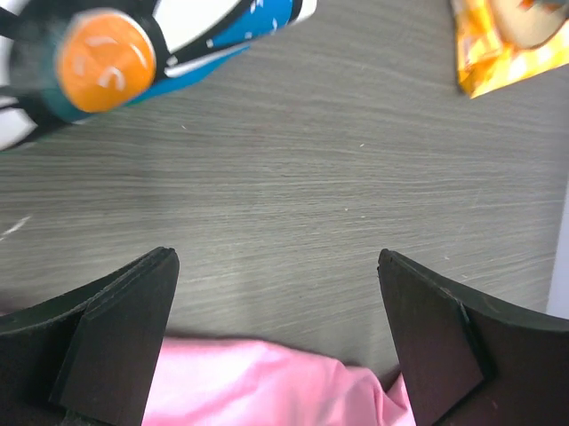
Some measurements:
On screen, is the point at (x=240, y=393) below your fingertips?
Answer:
yes
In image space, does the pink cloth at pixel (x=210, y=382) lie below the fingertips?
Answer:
yes
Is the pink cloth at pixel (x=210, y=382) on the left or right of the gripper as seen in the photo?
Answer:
left
